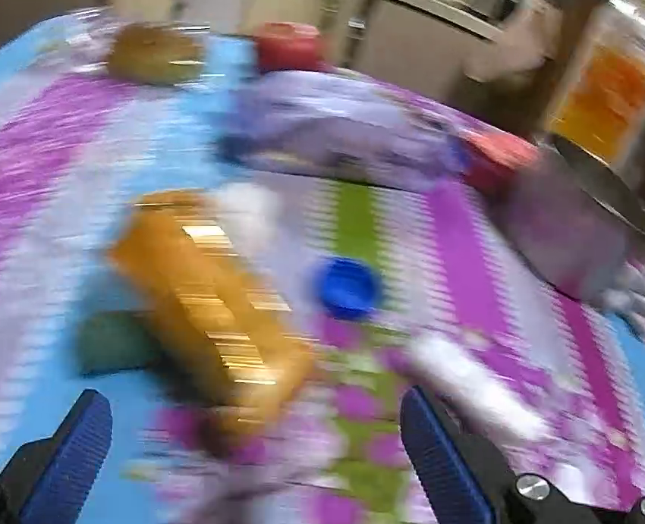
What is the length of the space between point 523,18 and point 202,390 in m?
1.478

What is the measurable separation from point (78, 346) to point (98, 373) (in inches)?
0.59

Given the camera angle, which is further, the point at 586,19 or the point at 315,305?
the point at 586,19

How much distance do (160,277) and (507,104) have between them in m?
1.522

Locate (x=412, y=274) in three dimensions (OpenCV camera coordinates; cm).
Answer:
(6.0, 0.8, 30.4)

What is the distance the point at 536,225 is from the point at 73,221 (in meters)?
0.343

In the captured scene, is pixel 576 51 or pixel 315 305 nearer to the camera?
pixel 315 305

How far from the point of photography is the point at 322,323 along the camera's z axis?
246mm

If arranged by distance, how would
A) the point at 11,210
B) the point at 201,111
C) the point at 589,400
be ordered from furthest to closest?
the point at 201,111, the point at 589,400, the point at 11,210

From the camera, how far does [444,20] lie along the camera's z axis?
53.62 inches

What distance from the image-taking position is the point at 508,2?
4.661 ft

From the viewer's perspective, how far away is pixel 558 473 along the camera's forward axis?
22.3 centimetres

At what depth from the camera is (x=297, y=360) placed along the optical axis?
0.174m

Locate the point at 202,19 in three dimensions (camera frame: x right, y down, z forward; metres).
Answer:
(-0.700, -1.535, 2.564)

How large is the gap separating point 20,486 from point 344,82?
36.2 cm

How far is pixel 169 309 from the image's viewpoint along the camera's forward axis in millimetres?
162

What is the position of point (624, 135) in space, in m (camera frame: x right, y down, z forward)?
(0.360, -0.148, 0.447)

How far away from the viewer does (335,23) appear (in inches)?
61.76

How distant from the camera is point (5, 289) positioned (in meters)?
0.186

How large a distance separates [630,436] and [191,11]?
2989mm

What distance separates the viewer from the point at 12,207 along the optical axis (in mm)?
223

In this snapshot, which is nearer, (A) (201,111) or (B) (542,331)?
(B) (542,331)

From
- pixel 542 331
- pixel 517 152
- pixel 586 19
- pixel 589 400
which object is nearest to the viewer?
pixel 589 400
